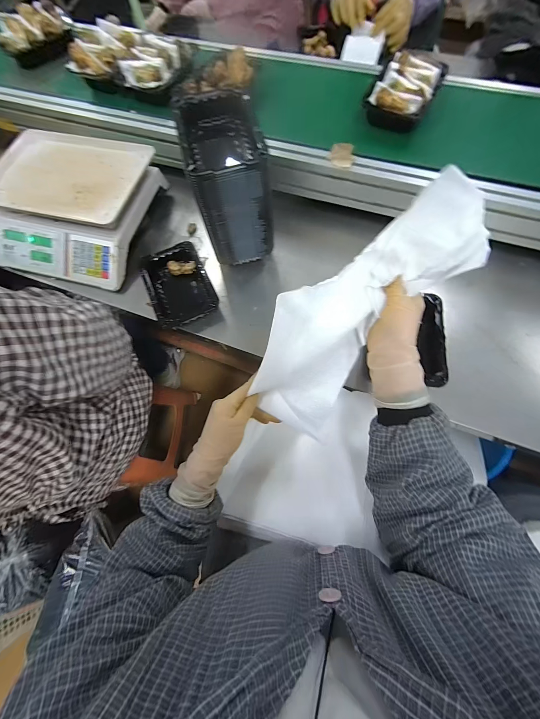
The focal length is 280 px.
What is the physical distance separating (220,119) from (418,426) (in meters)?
0.60

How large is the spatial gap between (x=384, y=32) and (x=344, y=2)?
0.15 metres

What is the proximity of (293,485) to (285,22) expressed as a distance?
1.65m

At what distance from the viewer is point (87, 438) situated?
424 mm

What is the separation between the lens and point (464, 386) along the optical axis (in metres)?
0.56

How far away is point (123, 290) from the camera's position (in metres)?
0.62

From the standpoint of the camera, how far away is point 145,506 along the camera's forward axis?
0.36 metres

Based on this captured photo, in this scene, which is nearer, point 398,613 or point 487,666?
point 487,666

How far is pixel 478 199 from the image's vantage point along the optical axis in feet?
1.00

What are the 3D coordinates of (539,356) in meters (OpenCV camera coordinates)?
(0.526, -0.005, 0.540)

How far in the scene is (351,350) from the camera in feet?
1.33

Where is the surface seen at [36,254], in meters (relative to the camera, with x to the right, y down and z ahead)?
(-0.522, -0.235, 0.616)

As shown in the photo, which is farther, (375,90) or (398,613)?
(375,90)

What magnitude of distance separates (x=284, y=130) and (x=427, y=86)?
12.87 inches

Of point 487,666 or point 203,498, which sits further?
point 203,498

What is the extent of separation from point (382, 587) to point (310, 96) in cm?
93.1

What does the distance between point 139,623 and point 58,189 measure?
77.3 cm

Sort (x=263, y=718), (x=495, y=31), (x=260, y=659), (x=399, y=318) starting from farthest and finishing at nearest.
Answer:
(x=495, y=31)
(x=399, y=318)
(x=260, y=659)
(x=263, y=718)

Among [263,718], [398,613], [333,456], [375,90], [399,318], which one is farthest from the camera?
[375,90]

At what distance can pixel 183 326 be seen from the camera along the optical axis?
0.58 metres

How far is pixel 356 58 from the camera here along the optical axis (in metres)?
0.80

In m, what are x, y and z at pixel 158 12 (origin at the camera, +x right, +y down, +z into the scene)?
(-0.480, -1.497, 1.189)

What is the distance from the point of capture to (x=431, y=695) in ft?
0.53
